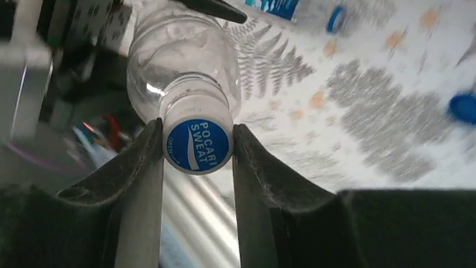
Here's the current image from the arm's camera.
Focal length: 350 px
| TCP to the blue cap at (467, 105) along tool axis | 9.7 centimeters |
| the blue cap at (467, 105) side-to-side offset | 22.9 centimeters to the right |
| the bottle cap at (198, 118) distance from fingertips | 1.9 centimeters |
